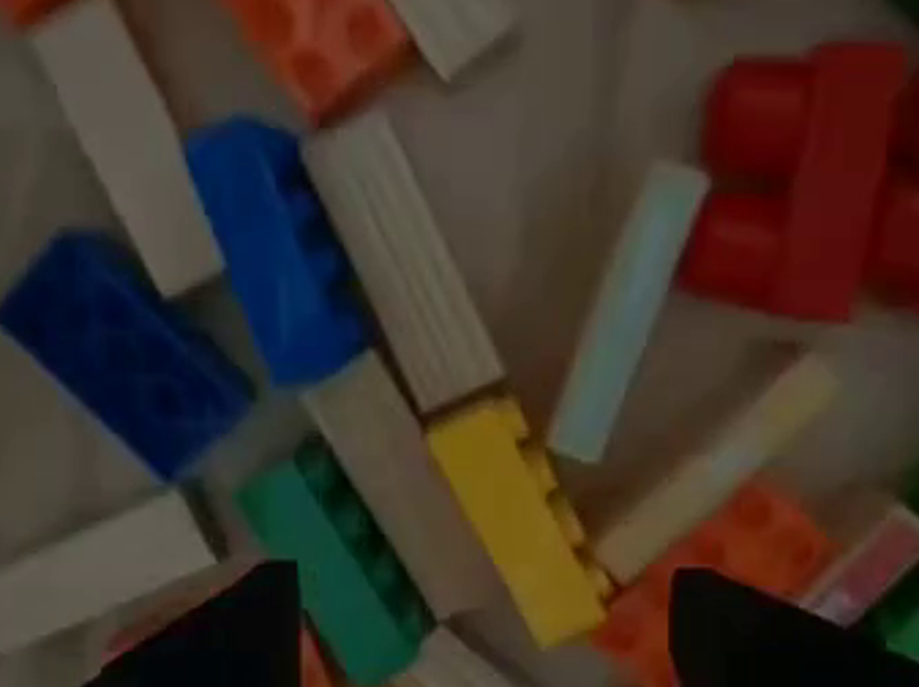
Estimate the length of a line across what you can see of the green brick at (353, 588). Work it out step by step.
Actual size ≈ 6.1 cm
Edges: (276, 467), (403, 667)
Size in the image = sqrt((403 - 276)^2 + (667 - 467)^2) = 237 px
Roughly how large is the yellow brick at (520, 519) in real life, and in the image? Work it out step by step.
Actual size ≈ 6.2 cm
Edges: (466, 411), (577, 633)
Size in the image = sqrt((577 - 466)^2 + (633 - 411)^2) = 248 px
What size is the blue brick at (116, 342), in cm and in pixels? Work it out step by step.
Actual size ≈ 6.7 cm
Edges: (36, 262), (215, 441)
Size in the image = sqrt((215 - 36)^2 + (441 - 262)^2) = 253 px
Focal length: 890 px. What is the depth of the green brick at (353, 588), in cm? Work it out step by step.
Depth = focal length * actual size / size in the image = 890 * 6.1 / 237 = 22.9 cm
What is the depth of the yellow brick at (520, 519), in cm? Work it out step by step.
Depth = focal length * actual size / size in the image = 890 * 6.2 / 248 = 22.2 cm
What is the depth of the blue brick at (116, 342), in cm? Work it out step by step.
Depth = focal length * actual size / size in the image = 890 * 6.7 / 253 = 23.6 cm
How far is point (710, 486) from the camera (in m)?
0.213
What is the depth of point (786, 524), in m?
0.215
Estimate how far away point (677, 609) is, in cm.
10.5
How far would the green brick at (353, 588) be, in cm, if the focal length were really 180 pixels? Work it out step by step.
Depth = focal length * actual size / size in the image = 180 * 6.1 / 237 = 4.6 cm
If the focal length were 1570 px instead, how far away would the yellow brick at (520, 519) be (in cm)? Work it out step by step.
Depth = focal length * actual size / size in the image = 1570 * 6.2 / 248 = 39.2 cm
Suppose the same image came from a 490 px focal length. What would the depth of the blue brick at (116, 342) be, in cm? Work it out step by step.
Depth = focal length * actual size / size in the image = 490 * 6.7 / 253 = 13.0 cm
